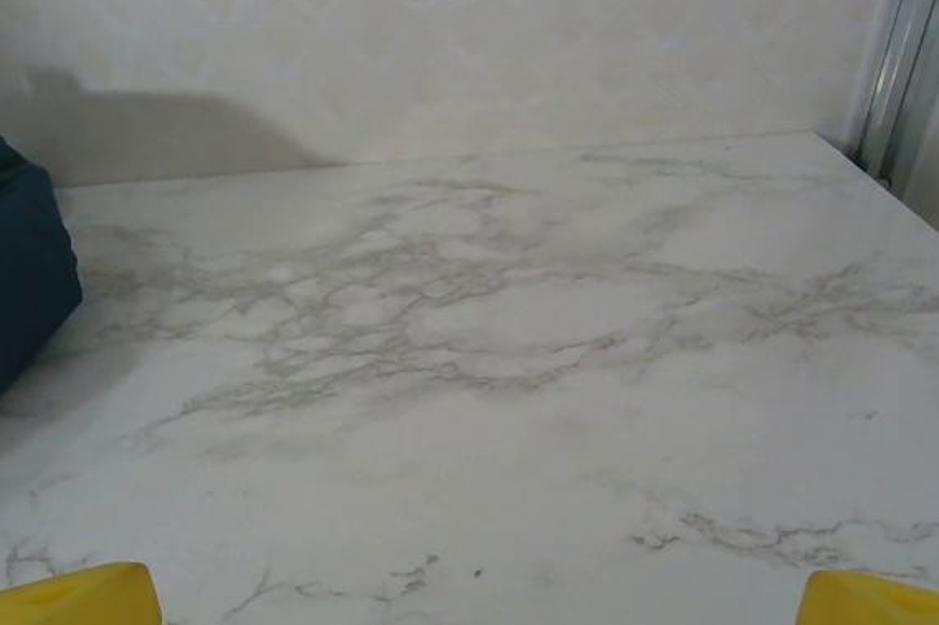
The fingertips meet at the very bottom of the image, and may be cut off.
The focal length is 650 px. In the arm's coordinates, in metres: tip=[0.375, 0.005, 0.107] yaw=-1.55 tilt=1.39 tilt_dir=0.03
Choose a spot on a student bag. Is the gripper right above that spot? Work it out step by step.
Student bag: at (4, 280)
Where the gripper would land: below the picture
Gap right in the picture ≈ -0.205 m
Gap up in the picture ≈ 0.185 m
Picture right, in the arm's axes = (cos(yaw), sin(yaw)) = (cos(-1.55), sin(-1.55)) = (0.021, -1.000)
Picture up, in the arm's axes = (-sin(yaw), cos(yaw)) = (1.000, 0.021)
Move = gap right × picture right + gap up × picture up = -0.205 × (0.021, -1.000) + 0.185 × (1.000, 0.021) = (0.181, 0.209) m
Goal = tip + move = (0.375, 0.005) + (0.181, 0.209) = (0.556, 0.214) m
Distance to move = √(0.181² + 0.209²) = 0.276 m
Lined up (within 0.02 m)? 0.276 ≥ 0.02, so no
